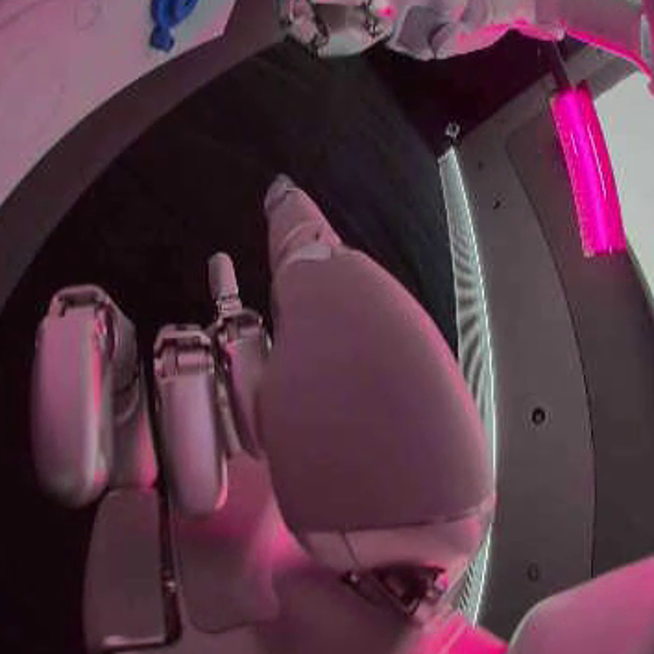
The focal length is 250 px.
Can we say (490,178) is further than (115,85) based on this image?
Yes

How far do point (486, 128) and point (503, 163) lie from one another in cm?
53.5

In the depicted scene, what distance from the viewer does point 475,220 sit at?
190.6cm

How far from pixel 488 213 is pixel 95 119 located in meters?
2.392

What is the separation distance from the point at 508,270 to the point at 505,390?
0.688 meters

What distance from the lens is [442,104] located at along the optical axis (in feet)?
6.984

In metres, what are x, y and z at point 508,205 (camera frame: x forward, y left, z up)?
(1.647, -1.501, 0.737)

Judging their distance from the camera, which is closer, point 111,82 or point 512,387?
point 111,82

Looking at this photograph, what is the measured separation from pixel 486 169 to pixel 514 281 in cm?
103.8

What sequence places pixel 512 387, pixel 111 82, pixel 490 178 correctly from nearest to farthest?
pixel 111 82
pixel 512 387
pixel 490 178

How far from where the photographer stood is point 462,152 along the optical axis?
2238 mm

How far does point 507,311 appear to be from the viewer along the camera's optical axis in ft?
4.861

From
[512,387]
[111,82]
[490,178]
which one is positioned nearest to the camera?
[111,82]

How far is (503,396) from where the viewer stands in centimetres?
134.7

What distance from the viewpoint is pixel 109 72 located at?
4.59 inches

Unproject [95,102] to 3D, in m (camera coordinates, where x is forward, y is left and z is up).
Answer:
(0.121, 0.204, 0.160)

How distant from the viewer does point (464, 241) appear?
6.084ft

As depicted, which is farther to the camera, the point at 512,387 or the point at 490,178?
the point at 490,178

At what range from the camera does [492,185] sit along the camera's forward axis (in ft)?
5.990

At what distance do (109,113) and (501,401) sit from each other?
6.094 feet

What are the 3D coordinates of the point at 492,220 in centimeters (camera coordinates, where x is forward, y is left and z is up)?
(175.9, -138.9, 66.3)

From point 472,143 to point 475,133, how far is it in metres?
0.111

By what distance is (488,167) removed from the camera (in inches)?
74.82
